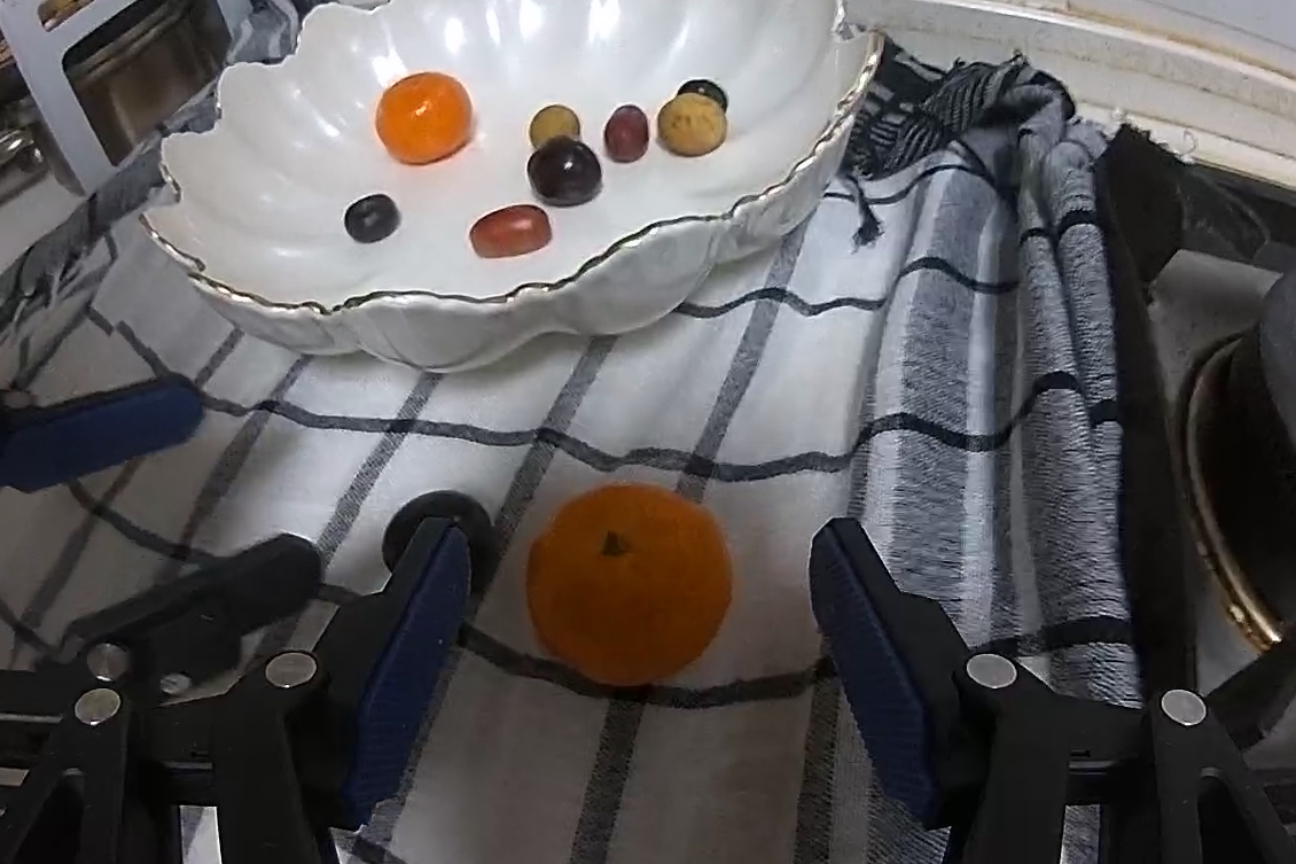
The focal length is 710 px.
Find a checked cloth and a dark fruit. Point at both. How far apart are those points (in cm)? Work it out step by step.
Checked cloth: pixel (688, 857), depth ≈ 12.3 cm
Dark fruit: pixel (568, 173), depth ≈ 25.7 cm
Gap across the image ≈ 17.7 cm
Depth gap = 25.7 − 12.3 = 13.4 cm
Distance = √(gap across the image² + depth gap²) = √(17.7² + 13.4²) = 22.2 cm
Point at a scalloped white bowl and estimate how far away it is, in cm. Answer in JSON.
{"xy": [543, 29], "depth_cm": 34.1}
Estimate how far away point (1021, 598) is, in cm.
13.2
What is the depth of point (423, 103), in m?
0.286
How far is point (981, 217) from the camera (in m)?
0.234
